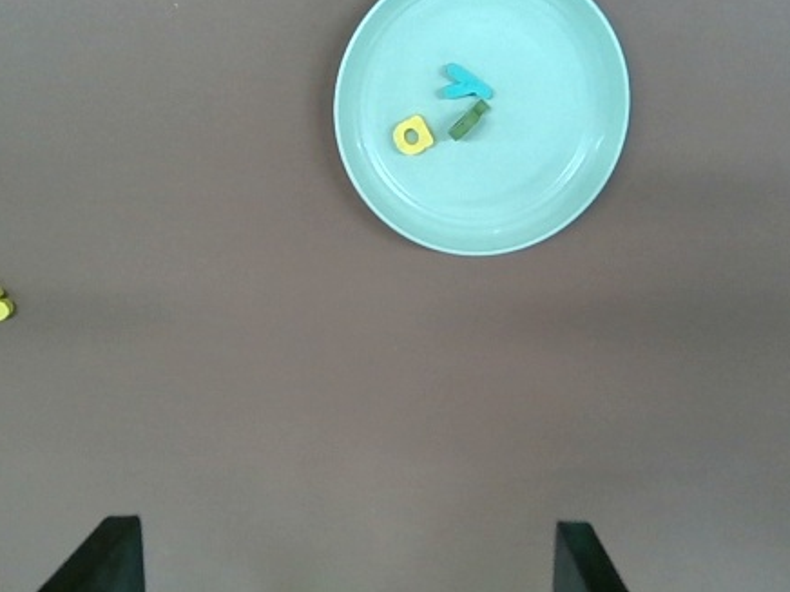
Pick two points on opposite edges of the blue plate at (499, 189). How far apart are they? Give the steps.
True size: about 19.7 cm
Edge pixels: (334, 105), (627, 105)
Size in the image = 627 - 334 = 293 px
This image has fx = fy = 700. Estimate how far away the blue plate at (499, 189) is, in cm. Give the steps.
Distance from the camera = focal length * true size / size in the image = 700 * 19.7 / 293 = 47.1 cm
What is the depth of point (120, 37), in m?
0.476
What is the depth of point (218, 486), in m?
0.607
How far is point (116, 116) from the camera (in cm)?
49.5
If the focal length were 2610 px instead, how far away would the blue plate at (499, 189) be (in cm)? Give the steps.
Distance from the camera = focal length * true size / size in the image = 2610 * 19.7 / 293 = 175.5 cm
